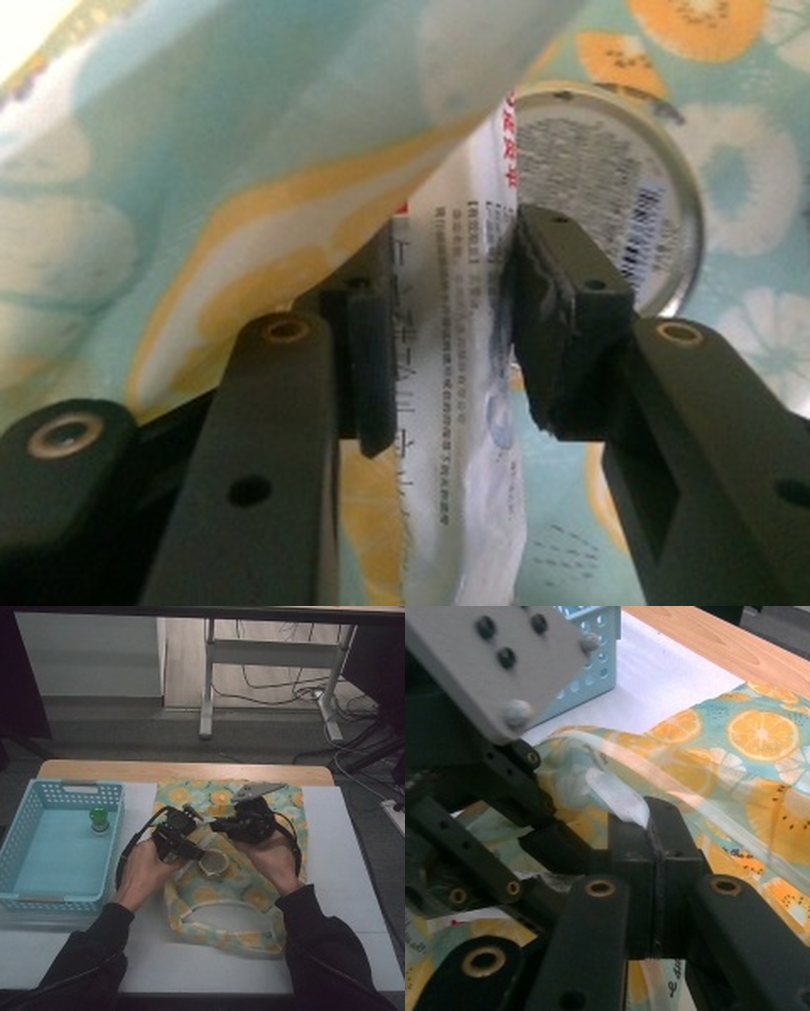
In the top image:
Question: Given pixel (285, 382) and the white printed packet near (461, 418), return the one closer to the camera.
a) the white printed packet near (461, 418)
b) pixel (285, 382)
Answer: b) pixel (285, 382)

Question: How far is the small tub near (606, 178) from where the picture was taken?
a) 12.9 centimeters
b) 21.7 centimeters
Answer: a) 12.9 centimeters

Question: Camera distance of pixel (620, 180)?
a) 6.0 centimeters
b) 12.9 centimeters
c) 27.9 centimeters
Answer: b) 12.9 centimeters

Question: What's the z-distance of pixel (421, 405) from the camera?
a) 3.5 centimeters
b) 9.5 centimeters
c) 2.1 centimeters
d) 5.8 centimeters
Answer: b) 9.5 centimeters

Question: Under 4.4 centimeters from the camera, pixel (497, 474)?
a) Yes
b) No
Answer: b) No

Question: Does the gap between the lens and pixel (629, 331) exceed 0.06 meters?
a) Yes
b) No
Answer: a) Yes

